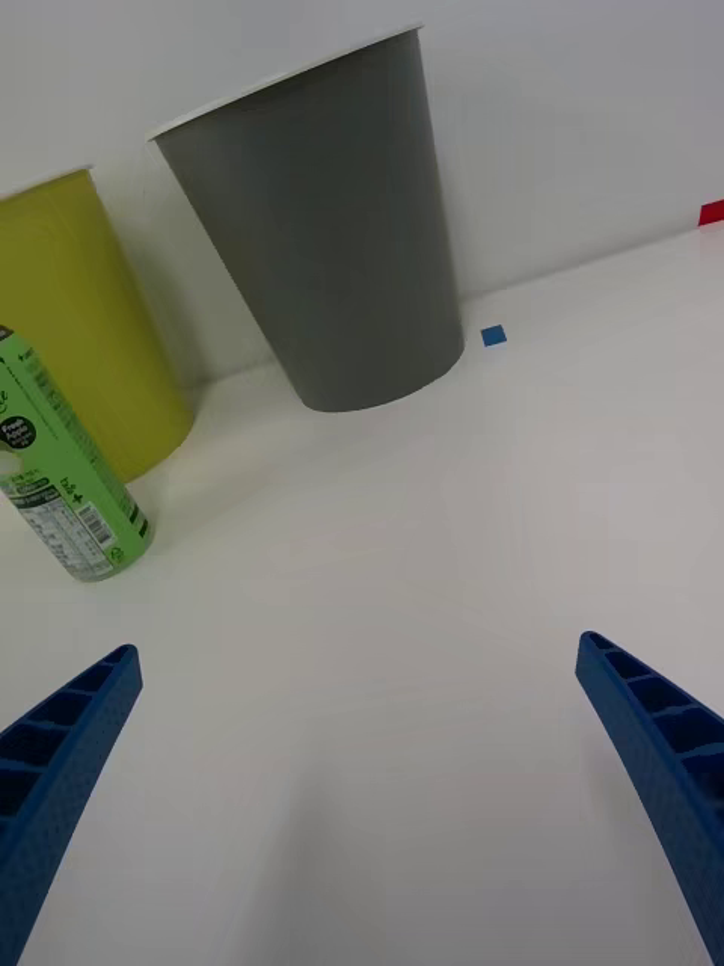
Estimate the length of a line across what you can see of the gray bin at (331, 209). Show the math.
Actual span ≈ 22.7 cm
Opposite edges: (284, 81), (410, 391)
Span in the image = sqrt((410 - 284)^2 + (391 - 81)^2) = 335 px
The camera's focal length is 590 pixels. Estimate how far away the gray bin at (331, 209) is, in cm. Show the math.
Depth = focal length * actual span / span in the image = 590 * 22.7 / 335 = 40.0 cm
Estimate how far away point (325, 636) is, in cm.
29.5
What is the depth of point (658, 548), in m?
0.27
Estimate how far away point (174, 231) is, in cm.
56.2
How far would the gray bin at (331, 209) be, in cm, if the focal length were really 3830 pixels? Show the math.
Depth = focal length * actual span / span in the image = 3830 * 22.7 / 335 = 259.5 cm
